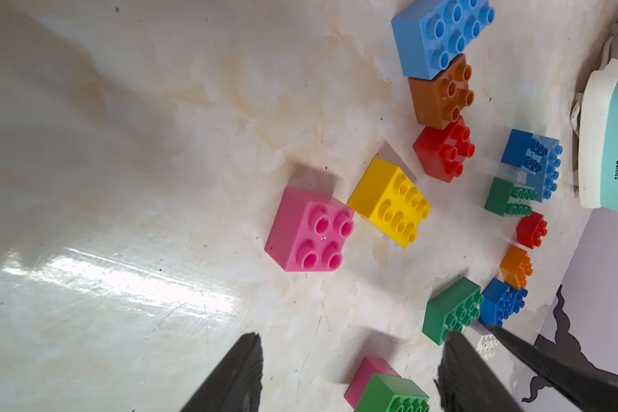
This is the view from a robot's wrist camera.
Prompt: Lateral offset direction of the small pink brick at x=312, y=226 relative to the TCP: left or right?
Response: left

Prompt: The green brick at x=454, y=307 vs the yellow brick at x=385, y=199, closer to tool tip?
Response: yellow brick

Prompt: how far ahead along the gripper direction is the small pink brick at x=312, y=226
Answer in cm. No need to be exact.
Response: 5

